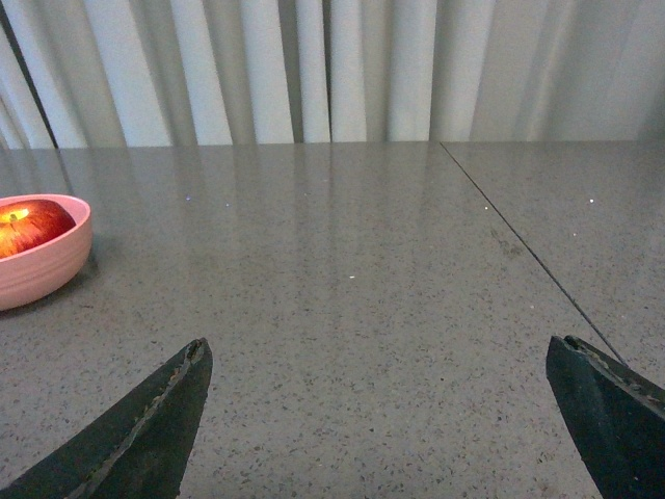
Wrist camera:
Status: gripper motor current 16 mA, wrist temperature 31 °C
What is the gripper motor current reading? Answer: 16 mA
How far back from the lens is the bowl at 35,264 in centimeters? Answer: 28.4 cm
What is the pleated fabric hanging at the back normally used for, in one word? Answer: Covering
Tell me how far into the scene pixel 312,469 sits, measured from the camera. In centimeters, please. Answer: 20.3 cm
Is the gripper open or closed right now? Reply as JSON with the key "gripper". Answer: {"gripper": "open"}
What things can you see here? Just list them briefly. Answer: Pink bowl, red and yellow fruit, speckled grey surface, pale curtain, two dark gripper fingers
